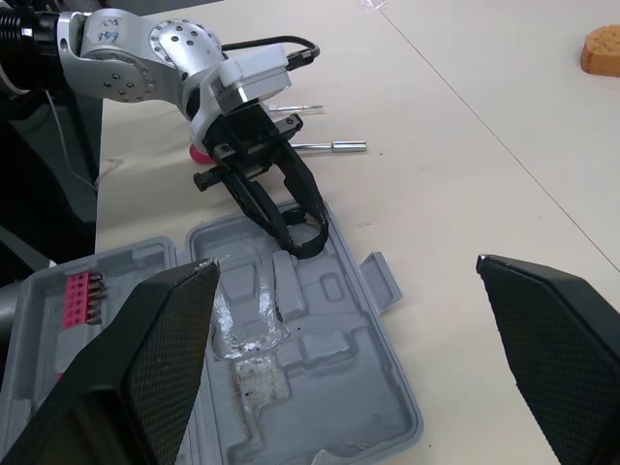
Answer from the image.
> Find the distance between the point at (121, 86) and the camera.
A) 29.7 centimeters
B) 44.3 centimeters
A)
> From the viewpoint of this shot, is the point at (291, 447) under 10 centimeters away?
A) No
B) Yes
A)
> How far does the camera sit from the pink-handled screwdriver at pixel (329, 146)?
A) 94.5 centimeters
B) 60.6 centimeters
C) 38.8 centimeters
C)
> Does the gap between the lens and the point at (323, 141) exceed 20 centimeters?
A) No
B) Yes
B)
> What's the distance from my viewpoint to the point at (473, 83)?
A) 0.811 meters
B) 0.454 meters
B)
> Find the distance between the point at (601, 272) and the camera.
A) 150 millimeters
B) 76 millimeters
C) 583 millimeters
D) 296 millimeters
D)
